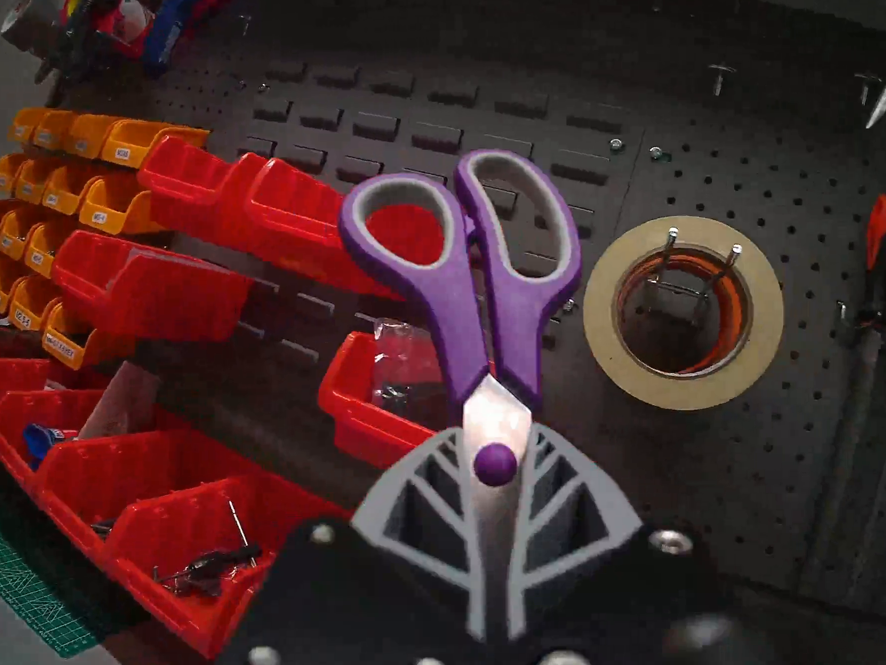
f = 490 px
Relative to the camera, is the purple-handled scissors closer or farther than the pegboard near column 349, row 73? closer
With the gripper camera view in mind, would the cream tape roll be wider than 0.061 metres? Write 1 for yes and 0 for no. 1
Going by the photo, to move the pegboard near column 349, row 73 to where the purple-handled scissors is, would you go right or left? right
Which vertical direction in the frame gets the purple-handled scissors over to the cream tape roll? up
